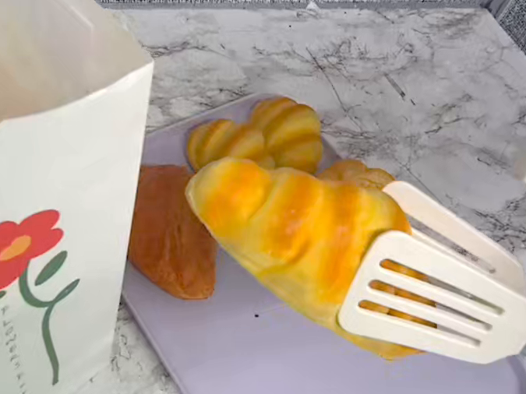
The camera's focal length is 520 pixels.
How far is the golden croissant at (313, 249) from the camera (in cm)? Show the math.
True size ≈ 6.0 cm
Edges: (285, 301), (350, 183)
Apparent size = √((350 - 285)² + (301 - 183)²) = 135 px
Depth = focal length × true size / apparent size = 520 × 6.0 / 135 = 23.1 cm
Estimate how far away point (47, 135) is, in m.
0.159
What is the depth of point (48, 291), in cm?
23.2
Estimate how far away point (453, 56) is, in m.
0.758
